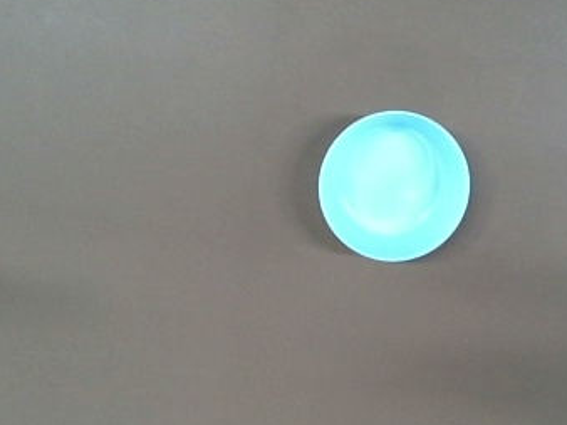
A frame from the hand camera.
How much distance separates the camera from the spot at (398,362)?
Maybe 57.9 centimetres.
I need to know: is the spot at (514,197) over 100 centimetres from the camera?
no
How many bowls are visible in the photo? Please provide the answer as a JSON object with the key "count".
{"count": 1}
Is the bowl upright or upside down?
The bowl is upright.
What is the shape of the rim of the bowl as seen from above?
The rim of the bowl is circular.
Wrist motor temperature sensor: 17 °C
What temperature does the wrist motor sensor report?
The wrist motor sensor reports a temperature of 17 °C.
